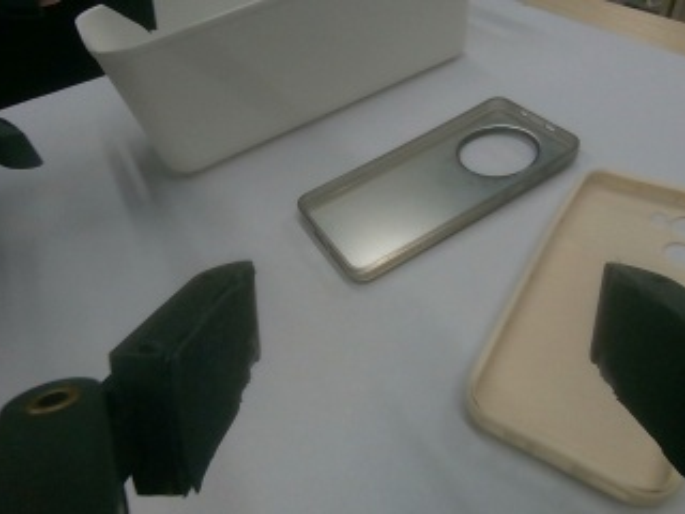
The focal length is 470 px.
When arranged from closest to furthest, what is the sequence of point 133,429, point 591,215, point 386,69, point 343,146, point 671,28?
point 133,429 → point 591,215 → point 343,146 → point 386,69 → point 671,28

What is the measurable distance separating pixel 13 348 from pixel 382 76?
0.29 meters

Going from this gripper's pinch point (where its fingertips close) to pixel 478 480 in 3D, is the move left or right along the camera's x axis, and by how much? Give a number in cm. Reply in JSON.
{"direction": "right", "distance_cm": 3.2}

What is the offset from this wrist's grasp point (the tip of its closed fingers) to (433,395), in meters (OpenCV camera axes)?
(0.020, 0.053, 0.087)

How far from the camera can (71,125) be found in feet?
1.40

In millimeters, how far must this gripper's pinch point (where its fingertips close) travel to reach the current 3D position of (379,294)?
129

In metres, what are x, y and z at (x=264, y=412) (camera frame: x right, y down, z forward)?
(-0.034, 0.069, 0.209)

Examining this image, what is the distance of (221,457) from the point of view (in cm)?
20.0

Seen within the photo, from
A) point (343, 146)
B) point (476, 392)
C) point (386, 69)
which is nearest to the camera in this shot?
point (476, 392)

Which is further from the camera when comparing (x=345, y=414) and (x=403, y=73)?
(x=403, y=73)

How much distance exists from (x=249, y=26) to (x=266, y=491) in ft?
0.85

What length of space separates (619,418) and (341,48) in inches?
11.19

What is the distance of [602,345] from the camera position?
3.56 inches

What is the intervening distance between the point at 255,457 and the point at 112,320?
12.1 centimetres

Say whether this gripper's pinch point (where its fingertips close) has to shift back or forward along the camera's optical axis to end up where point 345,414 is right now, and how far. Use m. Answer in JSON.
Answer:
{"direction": "forward", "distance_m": 0.090}

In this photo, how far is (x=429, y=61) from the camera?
37.3 centimetres

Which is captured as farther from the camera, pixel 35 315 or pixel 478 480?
pixel 35 315

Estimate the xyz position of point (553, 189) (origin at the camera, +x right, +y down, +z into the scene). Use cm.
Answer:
(12.5, -4.0, 26.5)

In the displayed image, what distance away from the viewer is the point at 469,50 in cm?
39.4

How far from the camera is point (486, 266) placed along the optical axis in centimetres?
23.7

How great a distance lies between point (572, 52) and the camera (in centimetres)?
36.4

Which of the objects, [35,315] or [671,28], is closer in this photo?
[35,315]

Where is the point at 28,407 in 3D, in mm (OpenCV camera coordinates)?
(-41, 20, 64)

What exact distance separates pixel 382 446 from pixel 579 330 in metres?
0.10

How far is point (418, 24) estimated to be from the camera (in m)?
0.35

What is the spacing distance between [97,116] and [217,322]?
420 millimetres

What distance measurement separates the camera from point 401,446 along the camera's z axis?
0.19 metres
